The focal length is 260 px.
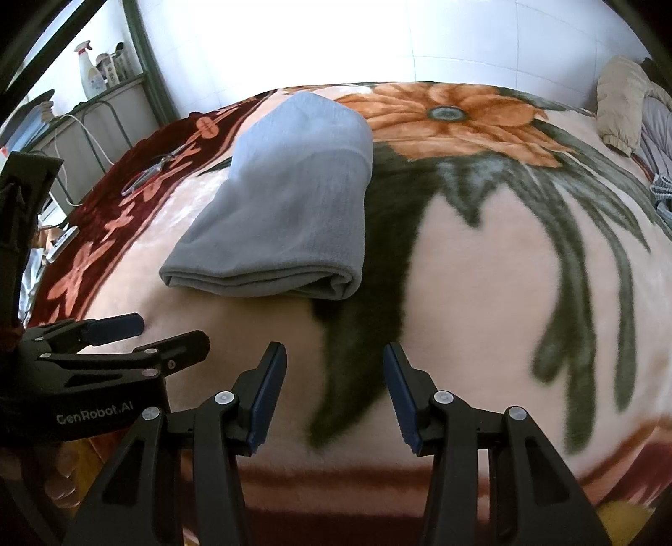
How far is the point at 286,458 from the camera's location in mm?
106

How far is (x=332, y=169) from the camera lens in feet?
0.495

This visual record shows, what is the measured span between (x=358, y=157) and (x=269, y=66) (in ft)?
2.443

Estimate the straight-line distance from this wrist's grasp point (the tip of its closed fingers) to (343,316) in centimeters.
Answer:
2.4

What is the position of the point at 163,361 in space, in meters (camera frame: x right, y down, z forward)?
(-0.084, 0.038, 0.101)

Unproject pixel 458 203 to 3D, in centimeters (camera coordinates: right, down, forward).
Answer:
(9.4, -6.2, 18.0)

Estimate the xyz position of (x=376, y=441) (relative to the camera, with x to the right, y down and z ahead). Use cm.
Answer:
(1.9, 7.4, 10.5)

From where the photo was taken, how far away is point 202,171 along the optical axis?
1.183 ft

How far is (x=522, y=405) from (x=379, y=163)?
0.787 ft

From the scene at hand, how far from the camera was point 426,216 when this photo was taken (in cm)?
17.7

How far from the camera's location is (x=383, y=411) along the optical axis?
0.113 metres

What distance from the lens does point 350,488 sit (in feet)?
0.310

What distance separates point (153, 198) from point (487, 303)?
0.473 meters

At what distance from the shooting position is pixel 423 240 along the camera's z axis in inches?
6.49

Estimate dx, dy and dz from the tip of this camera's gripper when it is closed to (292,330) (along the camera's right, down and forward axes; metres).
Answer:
(-0.027, -0.009, 0.017)

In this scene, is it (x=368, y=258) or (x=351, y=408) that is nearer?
(x=351, y=408)

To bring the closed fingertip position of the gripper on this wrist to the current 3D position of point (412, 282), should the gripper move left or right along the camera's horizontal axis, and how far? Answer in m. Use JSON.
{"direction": "right", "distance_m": 0.044}

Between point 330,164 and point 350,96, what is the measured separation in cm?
44.1

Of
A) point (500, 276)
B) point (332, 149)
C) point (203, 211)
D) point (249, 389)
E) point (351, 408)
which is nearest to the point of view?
point (249, 389)

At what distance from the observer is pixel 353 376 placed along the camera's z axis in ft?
0.415

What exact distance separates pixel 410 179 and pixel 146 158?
0.663 meters

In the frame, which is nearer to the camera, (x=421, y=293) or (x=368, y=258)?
(x=421, y=293)

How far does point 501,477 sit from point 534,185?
0.249 metres

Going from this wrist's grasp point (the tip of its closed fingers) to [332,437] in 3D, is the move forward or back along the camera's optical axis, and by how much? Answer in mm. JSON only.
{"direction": "back", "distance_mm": 19}

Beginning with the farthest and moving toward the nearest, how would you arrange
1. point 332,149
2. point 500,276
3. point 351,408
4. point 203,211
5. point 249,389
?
point 203,211 → point 332,149 → point 500,276 → point 351,408 → point 249,389

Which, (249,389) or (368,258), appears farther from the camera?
(368,258)

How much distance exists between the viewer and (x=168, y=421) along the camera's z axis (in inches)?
2.50
